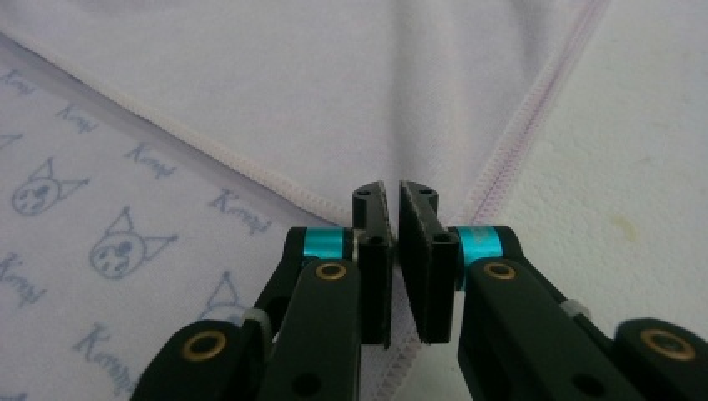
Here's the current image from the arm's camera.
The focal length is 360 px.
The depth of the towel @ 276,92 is 6.8 inches.
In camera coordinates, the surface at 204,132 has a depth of 6.3 inches.
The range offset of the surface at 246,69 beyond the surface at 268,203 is 1.8 inches.
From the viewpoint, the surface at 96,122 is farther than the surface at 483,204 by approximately 2.0 inches.
